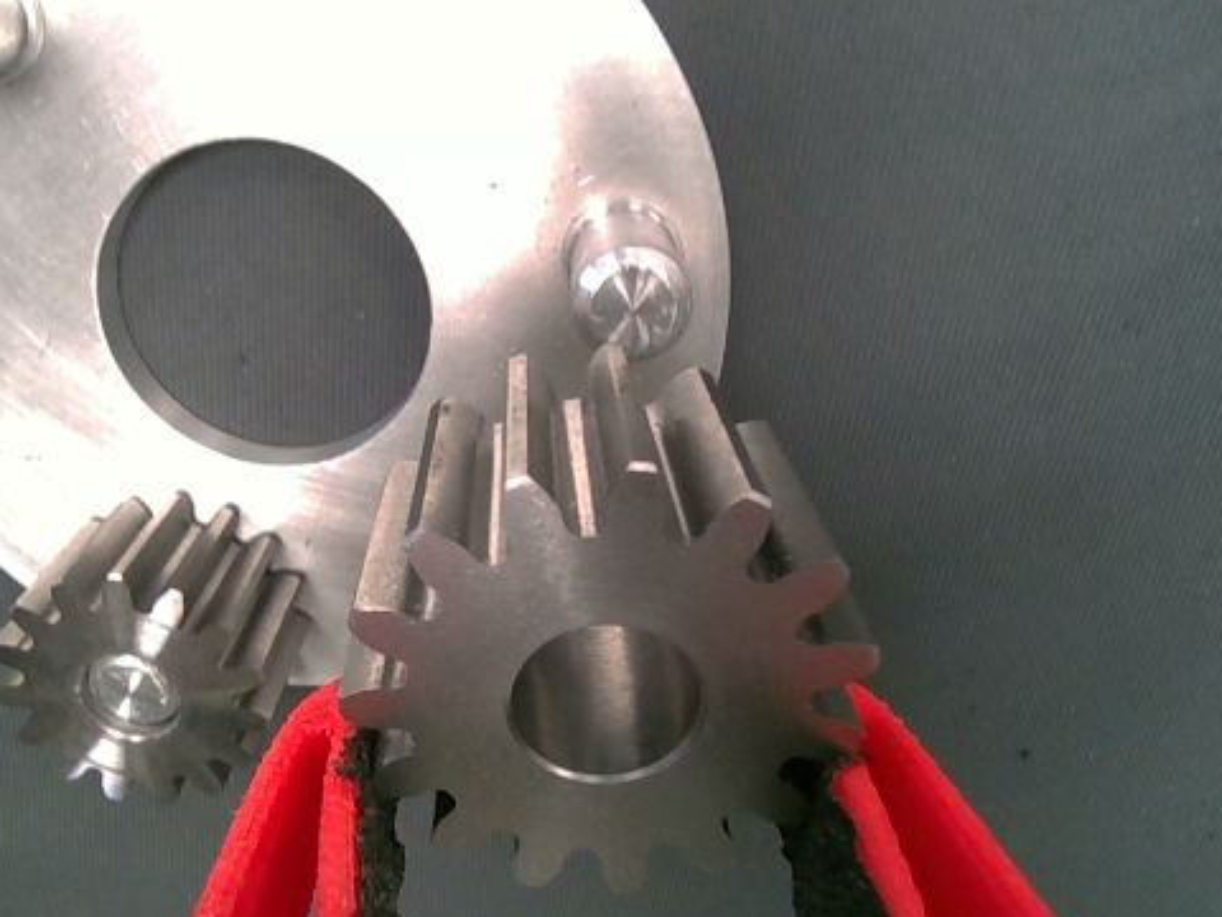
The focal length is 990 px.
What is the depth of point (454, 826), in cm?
8.2
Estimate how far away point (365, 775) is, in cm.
7.8
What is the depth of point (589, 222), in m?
0.137
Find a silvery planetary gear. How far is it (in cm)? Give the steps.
Pixel: (584, 663)
Edge pixels: (431, 422), (729, 838)
Span in pixels = √((729 - 431)² + (838 - 422)²) = 512 px
Physical span ≈ 4.4 cm
Distance = focal length × physical span / span in pixels = 990 × 4.4 / 512 = 8.5 cm
